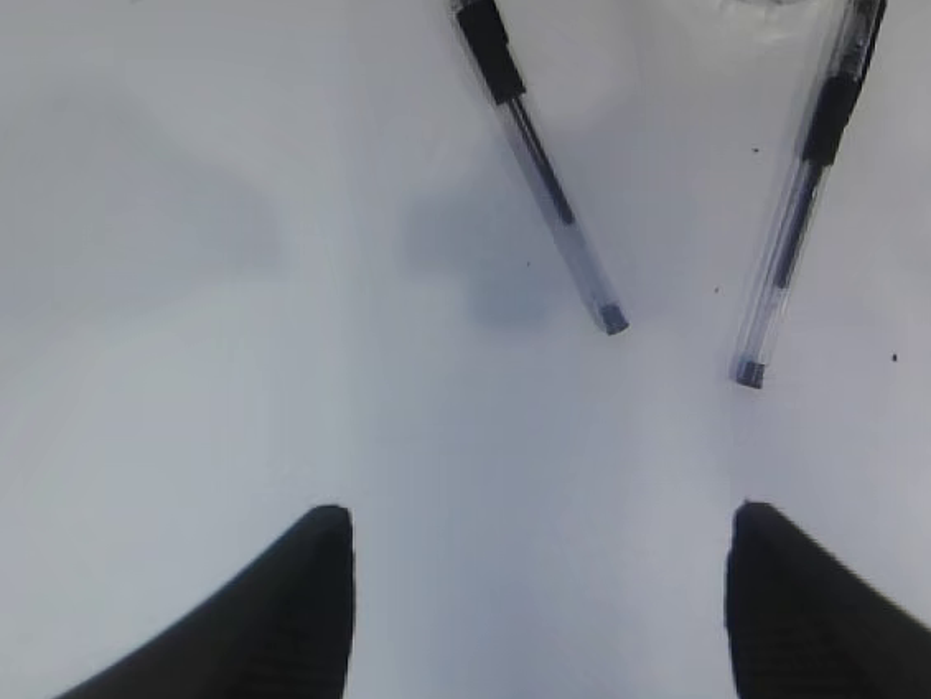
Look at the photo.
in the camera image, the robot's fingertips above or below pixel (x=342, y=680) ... above
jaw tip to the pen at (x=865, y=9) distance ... 0.255 m
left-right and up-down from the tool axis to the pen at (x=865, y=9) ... 0.116 m to the right, 0.081 m up
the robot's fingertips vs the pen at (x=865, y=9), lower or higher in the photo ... lower
